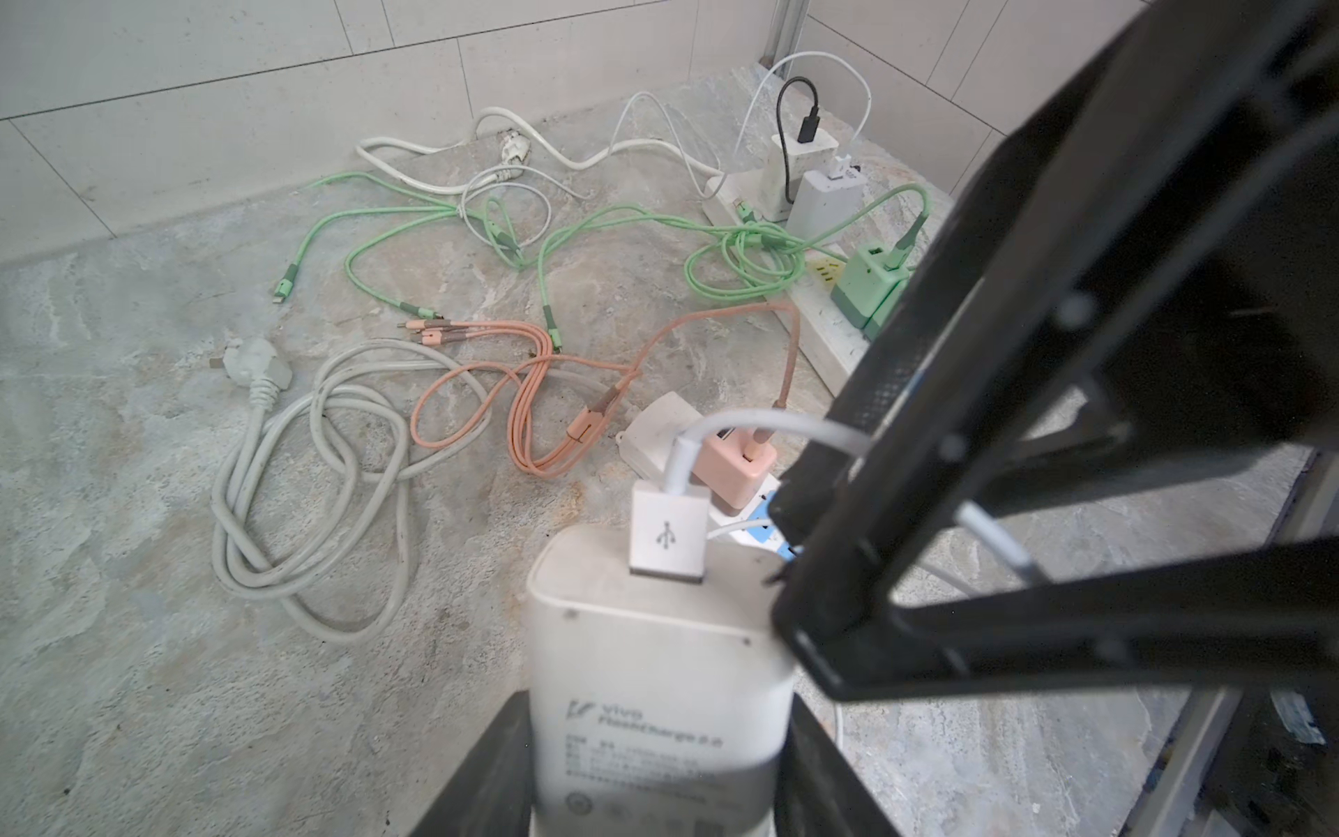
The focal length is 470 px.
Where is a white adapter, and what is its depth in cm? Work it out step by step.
Position in the image: (662, 667)
Endpoints: (531, 681), (793, 681)
Size in the image = 793 − 531 = 262 px
Actual size ≈ 4.4 cm
Depth = focal length × actual size ÷ size in the image = 470 × 4.4 ÷ 262 = 7.9 cm
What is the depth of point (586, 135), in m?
0.508
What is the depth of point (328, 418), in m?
0.313
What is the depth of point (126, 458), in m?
0.285
